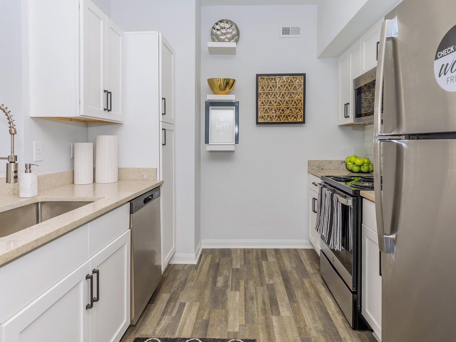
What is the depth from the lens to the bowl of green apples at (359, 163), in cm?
305.7
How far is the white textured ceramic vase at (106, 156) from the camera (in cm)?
239.6
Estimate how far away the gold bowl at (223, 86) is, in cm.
323.8
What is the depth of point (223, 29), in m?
3.283
